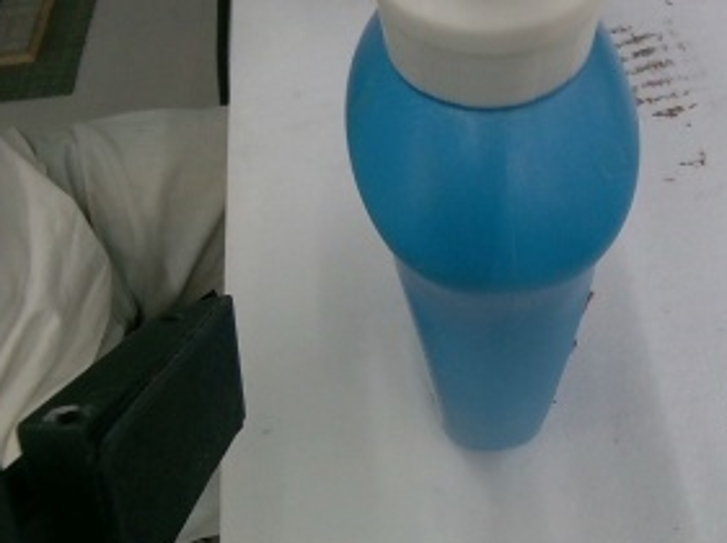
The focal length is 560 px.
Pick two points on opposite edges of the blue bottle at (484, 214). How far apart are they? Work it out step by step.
Physical span ≈ 4.3 cm
Edges: (368, 214), (627, 214)
Span in the image = 627 - 368 = 259 px
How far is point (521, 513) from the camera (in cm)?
21.8
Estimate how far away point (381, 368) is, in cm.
24.7
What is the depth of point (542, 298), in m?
0.099
